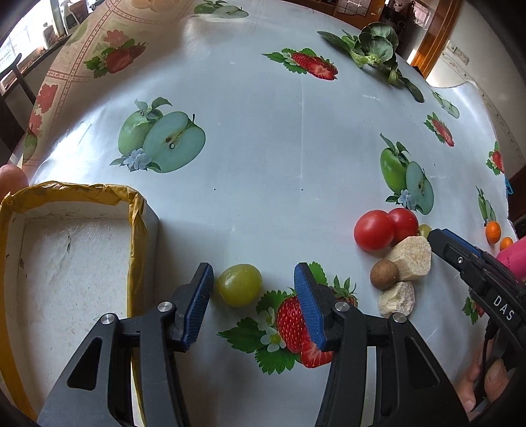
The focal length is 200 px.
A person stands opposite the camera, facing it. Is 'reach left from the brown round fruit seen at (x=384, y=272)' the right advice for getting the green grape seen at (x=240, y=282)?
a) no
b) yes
a
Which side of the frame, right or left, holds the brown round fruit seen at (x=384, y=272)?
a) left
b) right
b
